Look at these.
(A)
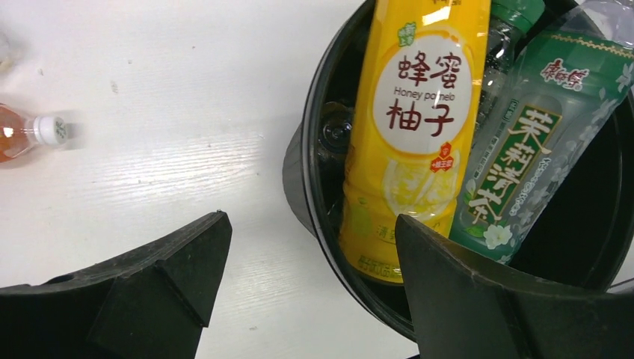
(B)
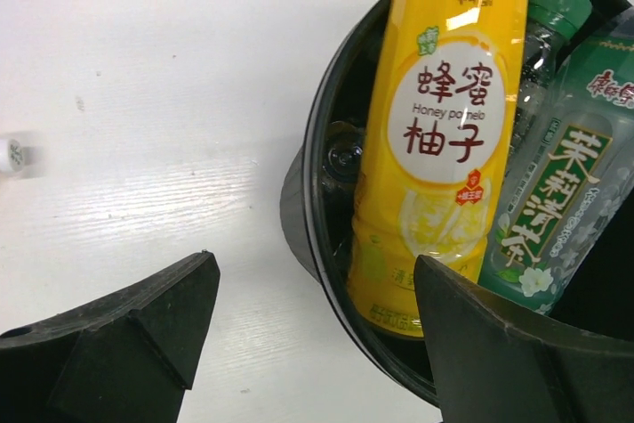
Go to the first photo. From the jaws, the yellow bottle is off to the right as seen in the photo.
